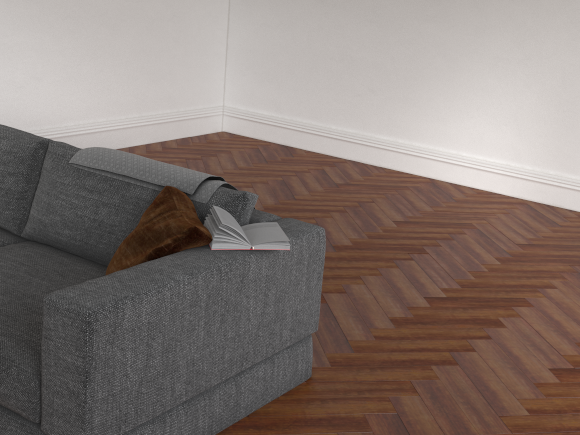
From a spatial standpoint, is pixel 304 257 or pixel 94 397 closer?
pixel 94 397

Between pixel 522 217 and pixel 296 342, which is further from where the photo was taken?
pixel 522 217

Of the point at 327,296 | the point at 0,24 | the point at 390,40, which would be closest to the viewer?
the point at 327,296

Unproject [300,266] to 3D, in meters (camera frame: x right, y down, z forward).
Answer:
(0.04, 0.19, 3.37)

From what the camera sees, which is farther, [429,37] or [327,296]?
[429,37]

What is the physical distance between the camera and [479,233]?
5845 millimetres

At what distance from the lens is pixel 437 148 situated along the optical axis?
7.23 m

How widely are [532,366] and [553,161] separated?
10.3 feet

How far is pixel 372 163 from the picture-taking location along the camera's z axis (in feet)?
24.9

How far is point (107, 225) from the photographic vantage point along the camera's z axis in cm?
359

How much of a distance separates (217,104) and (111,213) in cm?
489

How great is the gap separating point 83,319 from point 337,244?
300cm

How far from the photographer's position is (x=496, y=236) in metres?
5.81

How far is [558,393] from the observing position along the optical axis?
365cm

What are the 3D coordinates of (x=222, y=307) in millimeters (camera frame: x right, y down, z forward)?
(-227, 304, 3007)

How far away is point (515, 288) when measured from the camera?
4862 mm

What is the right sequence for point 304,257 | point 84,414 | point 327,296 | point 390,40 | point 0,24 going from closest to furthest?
1. point 84,414
2. point 304,257
3. point 327,296
4. point 0,24
5. point 390,40

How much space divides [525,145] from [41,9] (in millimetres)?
3745

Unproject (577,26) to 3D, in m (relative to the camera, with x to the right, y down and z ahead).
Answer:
(2.10, -1.39, 6.40)

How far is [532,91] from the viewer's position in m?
6.68

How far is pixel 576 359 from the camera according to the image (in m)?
4.00

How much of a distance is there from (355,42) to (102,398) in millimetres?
5384

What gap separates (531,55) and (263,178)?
7.33 feet
